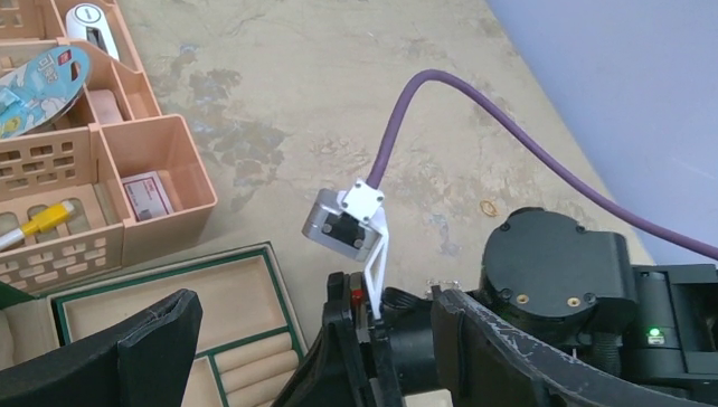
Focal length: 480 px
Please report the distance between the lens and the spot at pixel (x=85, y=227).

Roughly 15 inches

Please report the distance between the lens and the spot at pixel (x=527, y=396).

Roughly 3 inches

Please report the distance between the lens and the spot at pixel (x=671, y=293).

Roughly 9 inches

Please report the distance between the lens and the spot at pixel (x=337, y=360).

Roughly 10 inches

